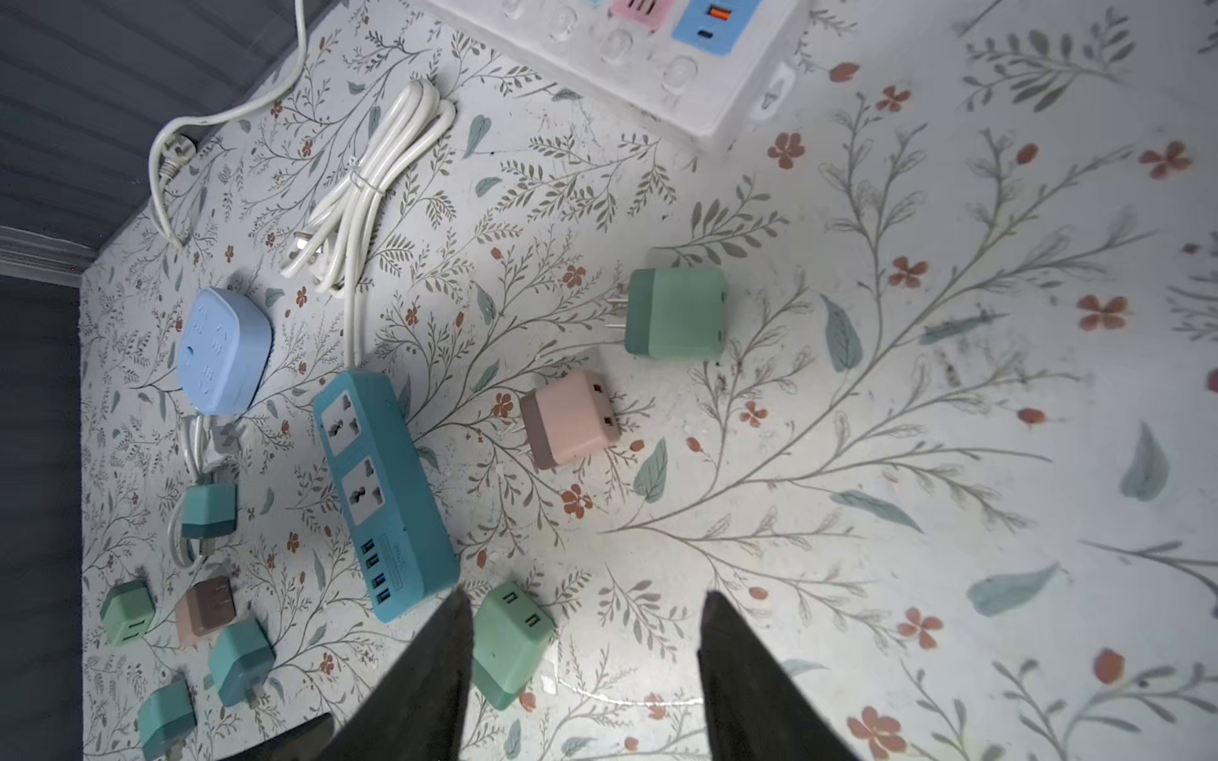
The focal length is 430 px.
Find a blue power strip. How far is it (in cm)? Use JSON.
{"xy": [403, 550], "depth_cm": 26.8}
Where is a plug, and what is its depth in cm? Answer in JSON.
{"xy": [514, 627], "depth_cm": 23.4}
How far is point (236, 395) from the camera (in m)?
0.392
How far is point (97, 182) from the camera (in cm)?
55.7
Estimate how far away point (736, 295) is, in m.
0.219
